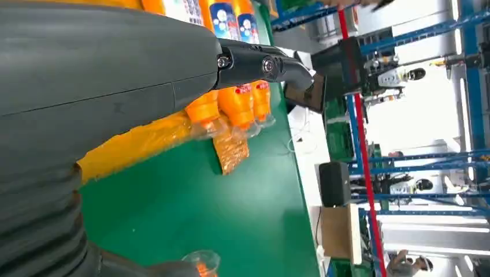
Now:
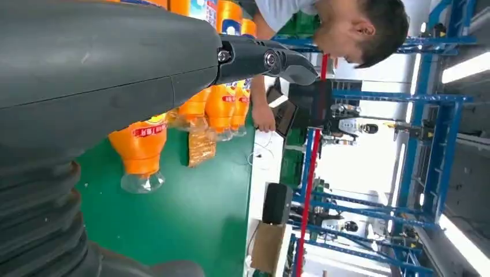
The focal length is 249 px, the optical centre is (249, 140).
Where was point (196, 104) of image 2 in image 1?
[205, 106]
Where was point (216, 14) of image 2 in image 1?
[200, 3]
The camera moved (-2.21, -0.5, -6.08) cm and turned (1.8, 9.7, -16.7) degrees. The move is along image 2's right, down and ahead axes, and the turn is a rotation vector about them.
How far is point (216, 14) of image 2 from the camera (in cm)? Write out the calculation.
Same point in image 1: (200, 3)
Lens distortion: small
With the camera's turn undone = (200, 3) rotated by (-1.8, -9.7, 16.7) degrees = (198, -6)
Shift in y = -6 - 14 = -20 px
Pixels from centre = -6 - 140 = -146 px
Depth = (focal length × move down - pixels from centre × move ahead) / shift = (249 × (-0.5) - (-146) × (-6.08)) / (-20) = (-124.5 - 887.68) / (-20) = -1012.18 / (-20) = 50.6 cm
